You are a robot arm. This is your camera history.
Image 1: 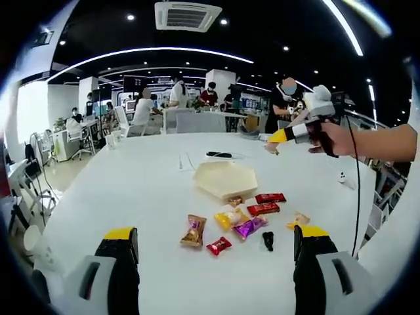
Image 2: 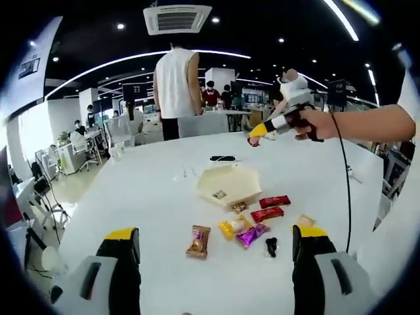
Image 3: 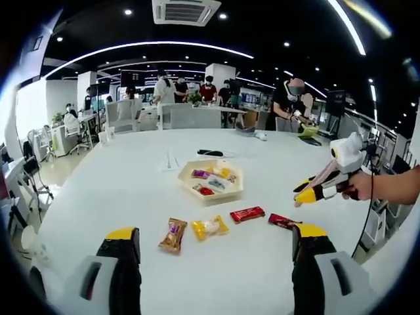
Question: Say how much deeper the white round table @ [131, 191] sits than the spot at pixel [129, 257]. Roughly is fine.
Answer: 307 millimeters

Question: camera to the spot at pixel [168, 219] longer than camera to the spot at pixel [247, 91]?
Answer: nope

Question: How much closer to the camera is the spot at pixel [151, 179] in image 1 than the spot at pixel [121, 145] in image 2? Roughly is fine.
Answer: 366 millimeters

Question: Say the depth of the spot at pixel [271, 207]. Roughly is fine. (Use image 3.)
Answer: 362 millimeters

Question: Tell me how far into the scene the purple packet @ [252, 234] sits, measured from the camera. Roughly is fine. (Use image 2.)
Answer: 269 millimeters

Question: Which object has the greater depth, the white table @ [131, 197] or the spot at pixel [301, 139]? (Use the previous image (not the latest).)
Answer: the white table @ [131, 197]

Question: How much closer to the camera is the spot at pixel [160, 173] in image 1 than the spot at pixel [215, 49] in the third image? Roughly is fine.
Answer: 3259 millimeters

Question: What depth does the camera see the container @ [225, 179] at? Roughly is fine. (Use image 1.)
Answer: 473 millimeters

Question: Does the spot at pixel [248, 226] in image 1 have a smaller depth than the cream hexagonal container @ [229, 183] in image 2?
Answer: yep

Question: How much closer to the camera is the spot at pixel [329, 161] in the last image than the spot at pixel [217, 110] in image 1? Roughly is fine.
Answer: 3279 millimeters

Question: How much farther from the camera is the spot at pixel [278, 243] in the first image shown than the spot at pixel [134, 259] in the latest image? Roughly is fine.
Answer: 182 millimeters

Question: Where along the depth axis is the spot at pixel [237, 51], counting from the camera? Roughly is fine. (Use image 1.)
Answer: 3351 millimeters

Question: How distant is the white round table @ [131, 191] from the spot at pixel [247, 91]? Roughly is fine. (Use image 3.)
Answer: 5912 millimeters

